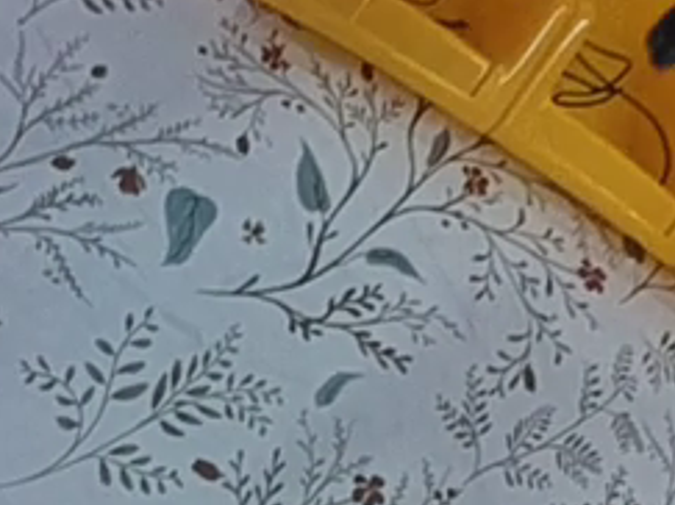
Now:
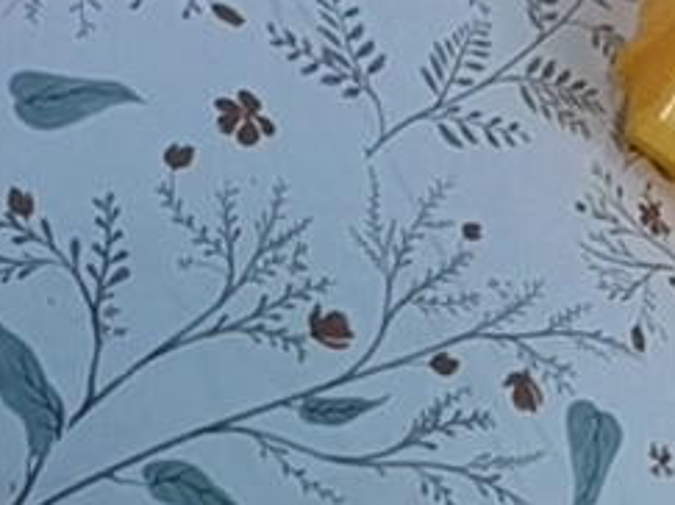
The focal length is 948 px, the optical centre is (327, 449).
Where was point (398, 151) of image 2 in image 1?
[45, 18]
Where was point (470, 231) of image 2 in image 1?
[98, 71]
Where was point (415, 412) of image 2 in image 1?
[36, 194]
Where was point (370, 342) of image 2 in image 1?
[5, 149]
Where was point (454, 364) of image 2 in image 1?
[71, 163]
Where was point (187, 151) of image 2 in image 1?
out of view
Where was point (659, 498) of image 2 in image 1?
[249, 258]
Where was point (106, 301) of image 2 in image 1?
out of view
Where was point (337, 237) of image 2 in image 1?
out of view
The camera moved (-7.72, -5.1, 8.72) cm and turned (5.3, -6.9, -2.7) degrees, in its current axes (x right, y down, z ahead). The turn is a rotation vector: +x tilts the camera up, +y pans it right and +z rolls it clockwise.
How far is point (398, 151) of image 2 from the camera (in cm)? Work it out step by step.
Match in image 1: (45, 18)
Lens distortion: too large to triangulate
Depth by eye ≈ 25.0 cm
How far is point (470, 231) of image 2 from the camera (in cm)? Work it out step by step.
Match in image 1: (98, 71)
Lens distortion: too large to triangulate
Depth by eye ≈ 25.1 cm
